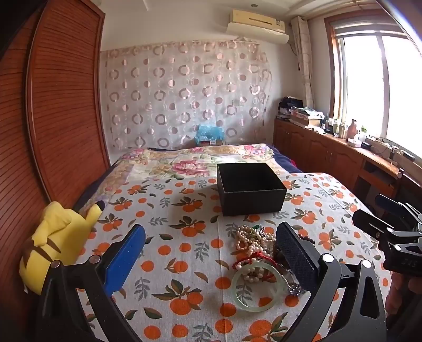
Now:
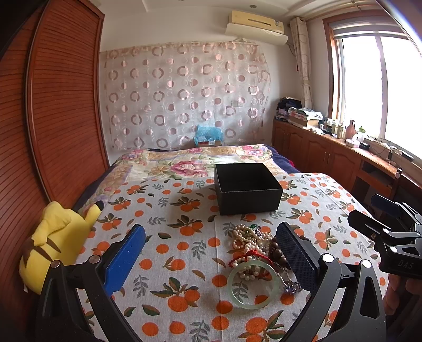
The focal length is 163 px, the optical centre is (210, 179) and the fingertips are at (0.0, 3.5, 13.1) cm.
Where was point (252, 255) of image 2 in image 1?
[257, 257]
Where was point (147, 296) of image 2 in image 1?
[149, 299]
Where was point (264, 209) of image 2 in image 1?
[267, 209]
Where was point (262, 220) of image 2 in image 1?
[266, 221]
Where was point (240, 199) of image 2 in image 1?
[243, 200]
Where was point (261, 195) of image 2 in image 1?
[264, 195]
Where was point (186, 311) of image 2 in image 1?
[189, 314]
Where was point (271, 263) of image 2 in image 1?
[276, 264]
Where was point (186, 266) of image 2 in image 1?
[188, 268]
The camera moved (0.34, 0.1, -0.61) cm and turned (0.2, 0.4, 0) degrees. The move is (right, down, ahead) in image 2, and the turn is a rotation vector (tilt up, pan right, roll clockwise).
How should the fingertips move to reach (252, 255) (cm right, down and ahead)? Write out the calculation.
Same point in image 1: (257, 257)
Lens distortion: too large to triangulate
Depth ~ 22.9 cm
Right of the camera ~ 6.6 cm
Down from the camera ~ 12.0 cm
From the fingertips = (right, down, depth) - fingertips = (6.6, 12.0, 22.9) - (0.0, 3.5, 13.1) = (6.6, 8.5, 9.8) cm
Would the fingertips close on that exact spot? no
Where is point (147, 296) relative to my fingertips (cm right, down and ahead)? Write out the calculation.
Same point in image 1: (149, 299)
Lens distortion: too large to triangulate
Depth ~ 16.7 cm
Right of the camera ~ -8.7 cm
Down from the camera ~ 16.2 cm
From the fingertips = (right, down, depth) - fingertips = (-8.7, 16.2, 16.7) - (0.0, 3.5, 13.1) = (-8.7, 12.7, 3.6) cm
Would the fingertips close on that exact spot? no
